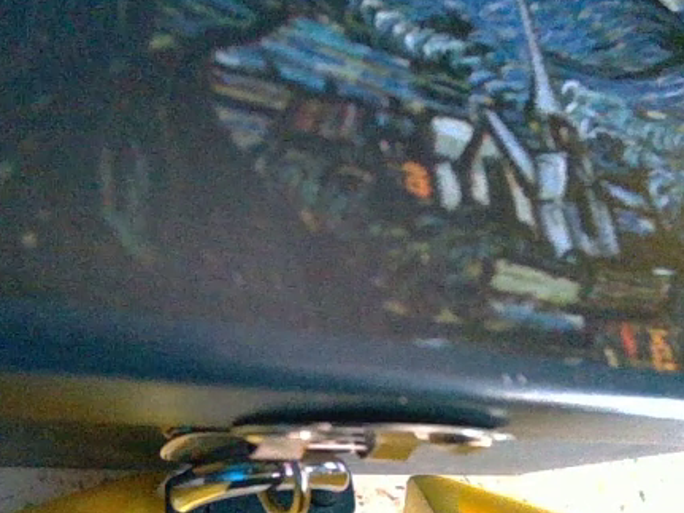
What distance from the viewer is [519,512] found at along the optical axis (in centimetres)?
7.8

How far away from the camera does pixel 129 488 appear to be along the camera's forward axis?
80mm

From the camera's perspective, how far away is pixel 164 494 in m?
0.08

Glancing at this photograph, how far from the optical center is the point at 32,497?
0.09 meters

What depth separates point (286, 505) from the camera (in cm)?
8.1

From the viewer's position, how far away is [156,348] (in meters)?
0.05

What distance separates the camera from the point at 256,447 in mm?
71

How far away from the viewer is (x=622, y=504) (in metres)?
0.14
